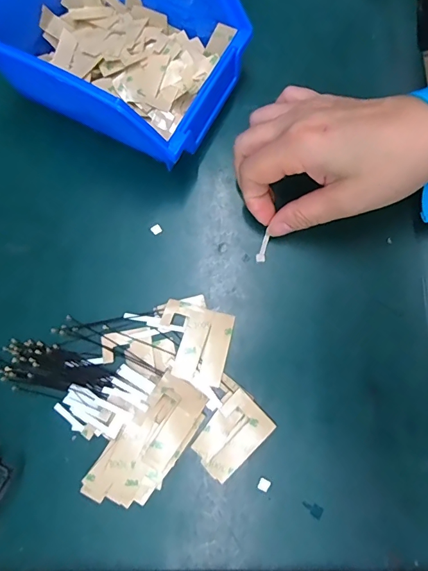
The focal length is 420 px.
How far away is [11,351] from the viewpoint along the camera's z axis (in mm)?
256

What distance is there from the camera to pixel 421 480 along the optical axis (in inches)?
9.18

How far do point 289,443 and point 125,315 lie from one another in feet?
0.392

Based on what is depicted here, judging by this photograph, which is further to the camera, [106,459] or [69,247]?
[69,247]

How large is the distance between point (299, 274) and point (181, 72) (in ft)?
0.506

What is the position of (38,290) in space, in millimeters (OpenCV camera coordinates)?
(-108, 2, 266)

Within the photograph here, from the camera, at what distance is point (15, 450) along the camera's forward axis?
248 mm

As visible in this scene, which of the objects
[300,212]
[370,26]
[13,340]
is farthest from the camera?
[370,26]

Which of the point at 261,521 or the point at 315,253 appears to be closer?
the point at 261,521

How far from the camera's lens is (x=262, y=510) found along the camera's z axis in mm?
235

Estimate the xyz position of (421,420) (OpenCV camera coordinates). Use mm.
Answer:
(119, 77, 241)

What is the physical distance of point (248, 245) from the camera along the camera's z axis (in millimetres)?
264

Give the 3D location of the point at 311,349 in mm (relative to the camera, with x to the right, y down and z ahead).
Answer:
(59, 38, 254)

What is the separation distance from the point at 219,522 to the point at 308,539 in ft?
0.155

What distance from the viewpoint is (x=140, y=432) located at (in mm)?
236

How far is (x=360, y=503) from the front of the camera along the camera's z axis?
23.4cm

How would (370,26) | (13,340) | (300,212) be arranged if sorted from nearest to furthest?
1. (300,212)
2. (13,340)
3. (370,26)

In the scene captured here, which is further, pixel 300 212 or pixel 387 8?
pixel 387 8

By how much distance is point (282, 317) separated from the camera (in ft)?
0.844

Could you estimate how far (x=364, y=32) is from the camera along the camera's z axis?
284 millimetres

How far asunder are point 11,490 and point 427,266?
10.53 inches

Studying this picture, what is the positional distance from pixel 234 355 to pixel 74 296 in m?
0.105

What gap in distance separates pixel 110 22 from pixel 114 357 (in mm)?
226
